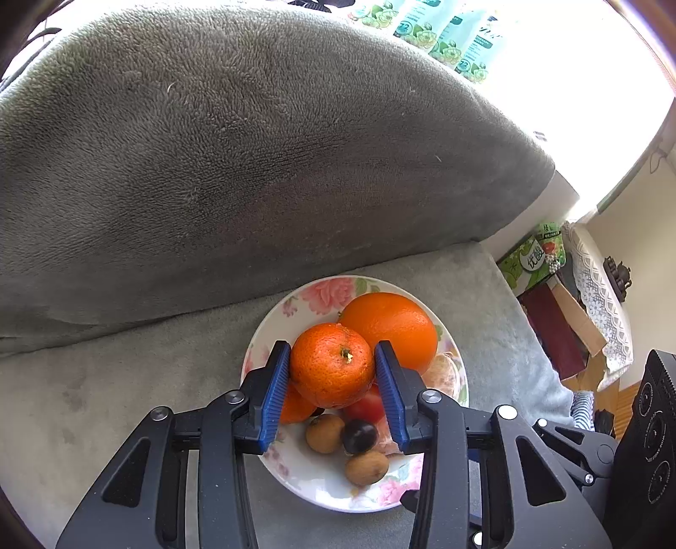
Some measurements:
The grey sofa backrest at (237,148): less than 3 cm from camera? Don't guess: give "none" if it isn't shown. Nope.
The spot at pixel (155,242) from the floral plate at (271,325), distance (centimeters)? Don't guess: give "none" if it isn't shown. 10 cm.
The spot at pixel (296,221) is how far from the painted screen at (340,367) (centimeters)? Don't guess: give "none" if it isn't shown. none
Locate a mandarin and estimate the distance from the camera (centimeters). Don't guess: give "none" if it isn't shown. (332,364), 10 cm
